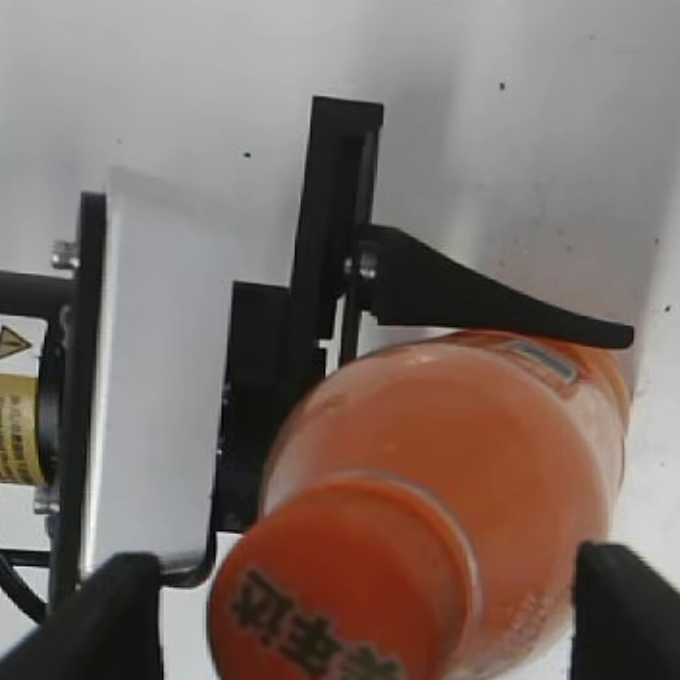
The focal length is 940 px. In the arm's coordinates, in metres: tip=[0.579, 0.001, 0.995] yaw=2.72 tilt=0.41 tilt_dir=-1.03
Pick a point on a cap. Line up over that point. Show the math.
Cap: at (332, 642)
Spot straight below the gripper: (368, 619)
Error right in the picture ≈ 0.000 m
Error up in the picture ≈ 0.003 m
Picture right, in the arm's axes = (cos(yaw), sin(yaw)) = (cos(2.72), sin(2.72)) = (-0.912, 0.409)
Picture up, in the arm's axes = (-sin(yaw), cos(yaw)) = (-0.409, -0.912)
Move = error right × picture right + error up × picture up = 0.000 × (-0.912, 0.409) + 0.003 × (-0.409, -0.912) = (-0.001, -0.003) m
Goal = tip + move = (0.579, 0.001) + (-0.001, -0.003) = (0.578, -0.002) m
Distance to move = √((-0.001)² + (-0.003)²) = 0.003 m
Already lined up (within 0.02 m)? 0.003 < 0.02, so yes
